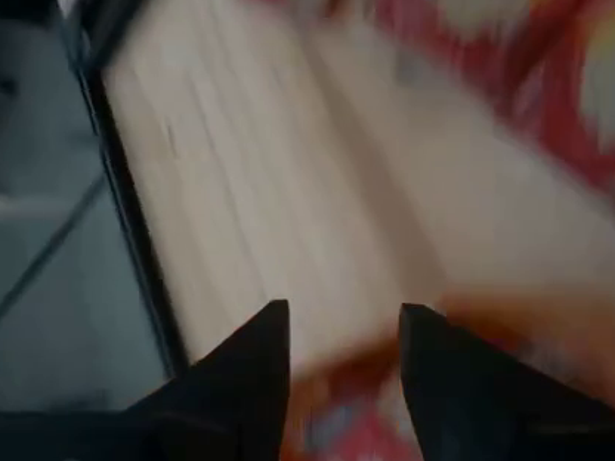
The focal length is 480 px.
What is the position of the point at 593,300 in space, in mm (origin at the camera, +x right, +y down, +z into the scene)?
(138, 34, 228)

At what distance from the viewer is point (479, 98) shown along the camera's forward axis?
0.855 ft

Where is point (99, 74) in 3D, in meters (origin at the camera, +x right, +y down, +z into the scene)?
(-0.241, -0.181, 0.559)

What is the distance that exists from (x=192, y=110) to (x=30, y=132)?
3150mm

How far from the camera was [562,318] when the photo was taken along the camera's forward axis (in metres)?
0.237

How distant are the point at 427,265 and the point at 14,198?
144.30 inches

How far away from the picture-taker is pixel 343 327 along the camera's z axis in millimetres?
331

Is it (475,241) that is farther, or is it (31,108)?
(31,108)

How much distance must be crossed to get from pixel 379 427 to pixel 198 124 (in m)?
0.312

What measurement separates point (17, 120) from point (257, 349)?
3773 millimetres

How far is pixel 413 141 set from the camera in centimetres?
29.2

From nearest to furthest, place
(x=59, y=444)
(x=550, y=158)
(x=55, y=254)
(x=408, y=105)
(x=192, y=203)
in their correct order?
1. (x=59, y=444)
2. (x=550, y=158)
3. (x=408, y=105)
4. (x=192, y=203)
5. (x=55, y=254)

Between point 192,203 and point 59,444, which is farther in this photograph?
point 192,203

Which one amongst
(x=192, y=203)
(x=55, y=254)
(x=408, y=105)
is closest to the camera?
(x=408, y=105)

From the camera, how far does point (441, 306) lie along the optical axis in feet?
0.925

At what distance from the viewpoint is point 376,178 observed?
0.311 m

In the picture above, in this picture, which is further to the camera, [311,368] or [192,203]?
[192,203]

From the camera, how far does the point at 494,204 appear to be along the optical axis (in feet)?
0.853

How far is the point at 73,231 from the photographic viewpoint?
2659 millimetres

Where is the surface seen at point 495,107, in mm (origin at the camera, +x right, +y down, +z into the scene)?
(97, -63, 247)

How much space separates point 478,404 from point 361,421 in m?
0.192

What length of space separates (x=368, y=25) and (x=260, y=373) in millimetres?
288

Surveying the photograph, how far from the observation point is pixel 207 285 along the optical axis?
0.436 m
